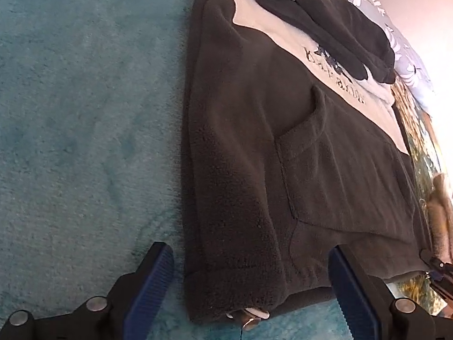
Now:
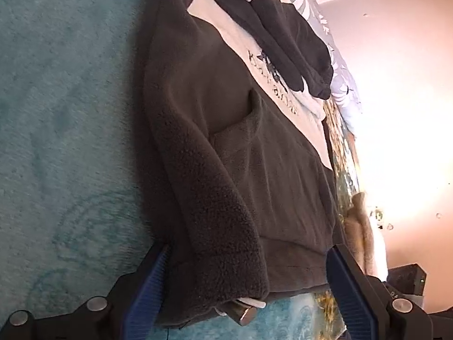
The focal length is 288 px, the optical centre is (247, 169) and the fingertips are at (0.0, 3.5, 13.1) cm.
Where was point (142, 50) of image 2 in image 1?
[190, 71]
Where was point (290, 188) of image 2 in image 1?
[365, 179]
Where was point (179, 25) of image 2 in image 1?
[221, 40]
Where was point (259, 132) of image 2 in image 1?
[325, 127]
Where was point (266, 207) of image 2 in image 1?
[341, 200]
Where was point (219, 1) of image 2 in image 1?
[265, 5]
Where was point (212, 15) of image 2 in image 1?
[260, 21]
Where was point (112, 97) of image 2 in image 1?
[173, 118]
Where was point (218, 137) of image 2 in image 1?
[283, 140]
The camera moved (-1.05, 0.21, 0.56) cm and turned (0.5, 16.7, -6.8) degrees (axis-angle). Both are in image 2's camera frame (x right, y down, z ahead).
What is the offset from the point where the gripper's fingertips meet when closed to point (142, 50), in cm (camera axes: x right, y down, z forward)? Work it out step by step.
Same point in image 1: (190, 71)
Lens distortion: too large to triangulate
Depth ≈ 15.4 cm
Right of the camera ≈ -6.3 cm
Down from the camera ≈ -7.2 cm
Offset = (right, down, depth) − fingertips = (-6.3, -7.2, 15.4) − (0.0, 3.5, 13.1) = (-6.3, -10.7, 2.3) cm
Would the fingertips close on that exact spot? no
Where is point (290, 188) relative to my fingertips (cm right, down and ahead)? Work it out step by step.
Same point in image 1: (365, 179)
Lens distortion: too large to triangulate
Depth ≈ 26.9 cm
Right of the camera = (x − centre x) × depth ÷ focal length = (290 − 247) × 26.9 ÷ 288 = 4.0 cm
Down from the camera = (y − centre y) × depth ÷ focal length = (188 − 169) × 26.9 ÷ 288 = 1.8 cm
Offset = (right, down, depth) − fingertips = (4.0, 1.8, 26.9) − (0.0, 3.5, 13.1) = (4.0, -1.7, 13.8) cm
Would the fingertips close on that exact spot? no
